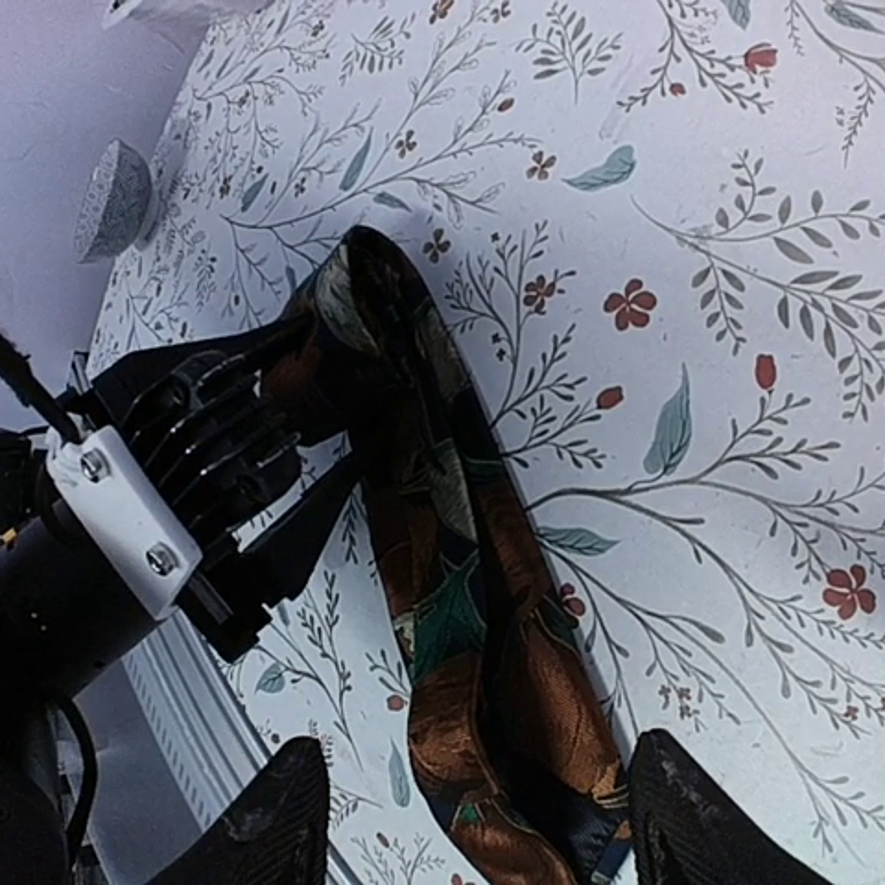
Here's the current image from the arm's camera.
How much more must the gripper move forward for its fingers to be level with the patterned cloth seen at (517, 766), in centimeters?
5.2
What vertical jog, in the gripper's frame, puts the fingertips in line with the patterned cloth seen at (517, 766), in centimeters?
down by 7.7
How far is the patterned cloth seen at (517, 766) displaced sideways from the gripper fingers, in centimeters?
right by 1.3
